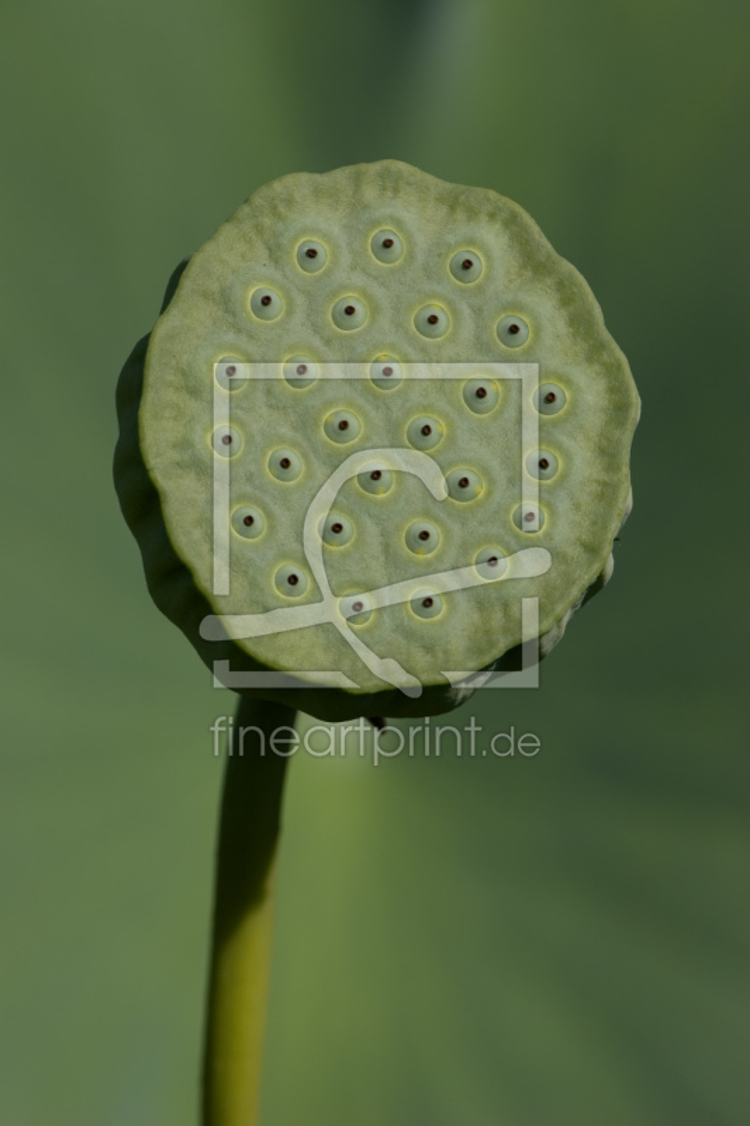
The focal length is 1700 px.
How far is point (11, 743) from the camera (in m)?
0.41
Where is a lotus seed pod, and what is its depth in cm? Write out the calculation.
Pixel: (373, 444)
Edges: (318, 714), (428, 178)
Size in pixels = √((428 − 318)² + (714 − 178)²) = 547 px
Real size ≈ 10.0 cm
Distance = focal length × real size / size in pixels = 1700 × 10.0 / 547 = 31.1 cm
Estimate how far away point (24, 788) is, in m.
0.41
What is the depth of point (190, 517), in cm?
30.1
